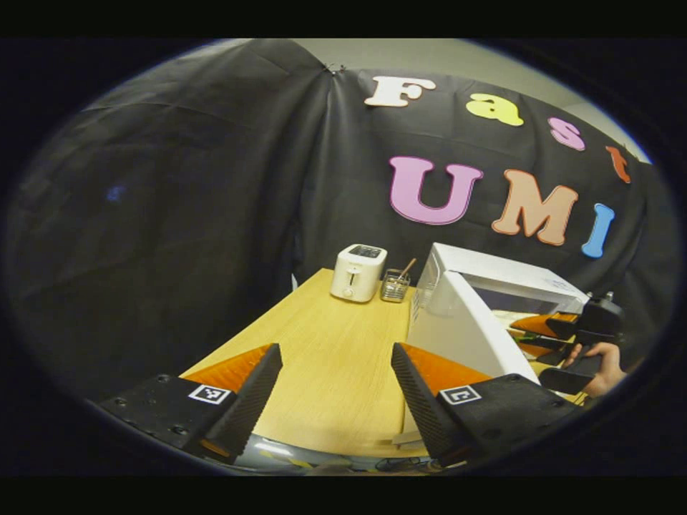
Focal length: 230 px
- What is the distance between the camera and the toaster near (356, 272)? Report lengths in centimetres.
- approx. 59.7cm
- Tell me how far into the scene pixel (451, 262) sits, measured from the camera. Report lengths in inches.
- approx. 16.5in
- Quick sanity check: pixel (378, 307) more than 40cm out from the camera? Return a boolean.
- true
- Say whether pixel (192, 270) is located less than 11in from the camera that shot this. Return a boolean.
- false
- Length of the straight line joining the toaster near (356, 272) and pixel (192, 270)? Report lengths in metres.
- approx. 0.407m
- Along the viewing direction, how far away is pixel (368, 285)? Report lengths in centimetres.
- approx. 61.5cm
